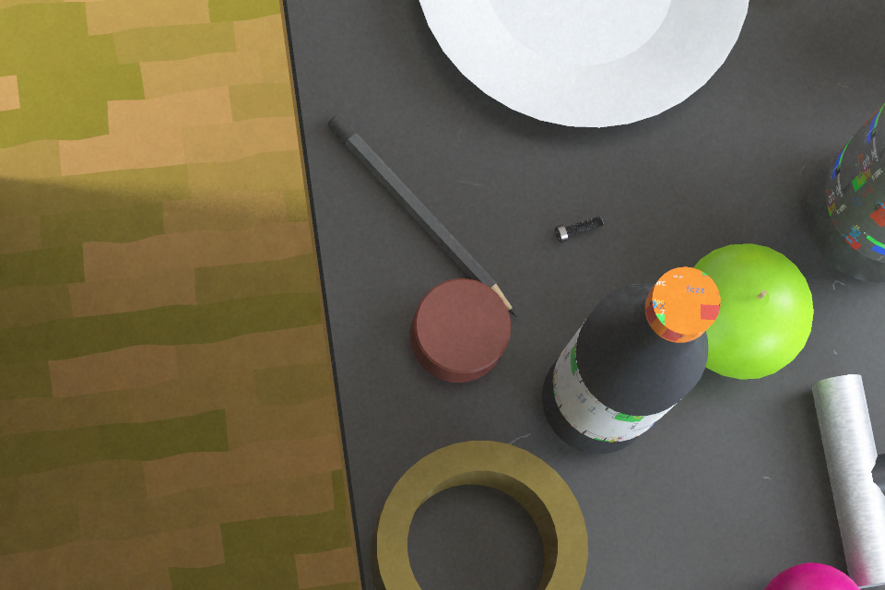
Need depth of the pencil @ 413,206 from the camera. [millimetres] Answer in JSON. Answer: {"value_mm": 1181}
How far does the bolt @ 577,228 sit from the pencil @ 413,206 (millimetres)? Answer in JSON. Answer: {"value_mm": 90}
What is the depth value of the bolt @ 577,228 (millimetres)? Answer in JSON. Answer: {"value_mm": 1189}
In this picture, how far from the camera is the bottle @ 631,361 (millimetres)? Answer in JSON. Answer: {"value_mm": 1008}
